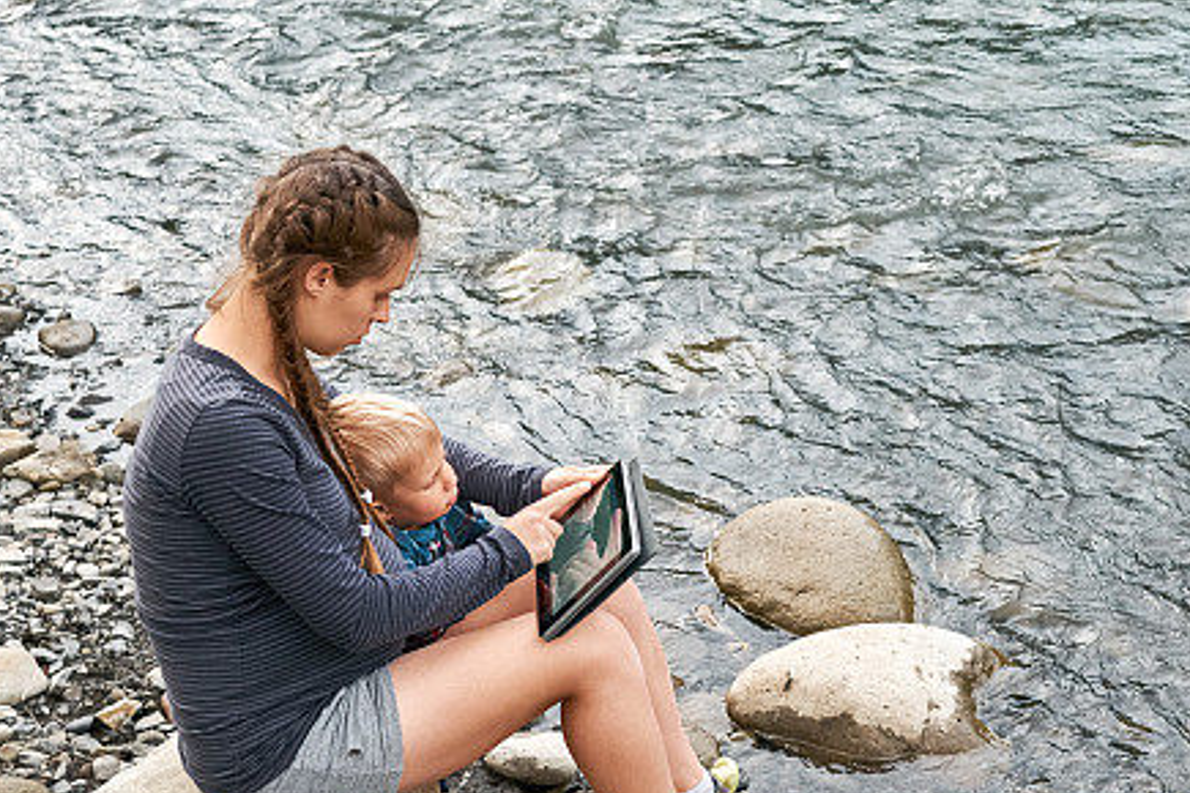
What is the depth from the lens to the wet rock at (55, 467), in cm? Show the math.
Opposite edges: (4, 476), (94, 455)
Real size across the line of sight ≈ 30.0 cm
Size in the image = sqrt((94 - 4)^2 + (476 - 455)^2) = 92 px
Focal length ≈ 2080 px
Distance from the camera = focal length * real size / size in the image = 2080 * 30.0 / 92 = 678.3 cm
